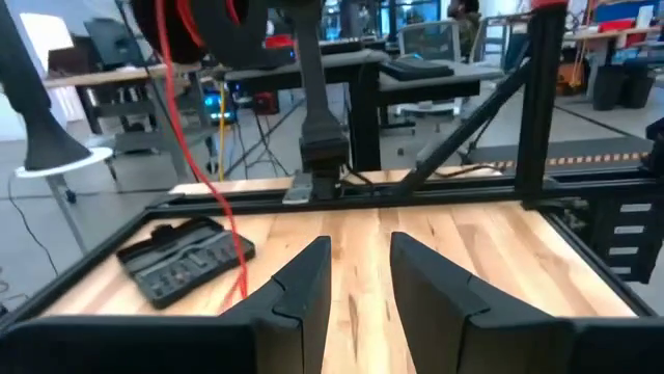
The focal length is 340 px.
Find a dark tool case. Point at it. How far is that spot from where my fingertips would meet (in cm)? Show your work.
Where the fingertips would meet: pixel (365, 249), depth ≈ 11.0 cm
Dark tool case: pixel (188, 254), depth ≈ 50.8 cm
Forward = object depth - fingertip depth = 50.8 - 11.0 = 39.8 cm
Right of the fingertips ≈ -23.2 cm
Down from the fingertips ≈ 7.8 cm
Straight-line distance = √(forward² + right² + down²) = √(39.8² + (-23.2)² + 7.8²) = 46.7 cm
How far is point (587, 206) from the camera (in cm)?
58.7
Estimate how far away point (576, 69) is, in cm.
411.7
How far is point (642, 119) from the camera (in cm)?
320.2
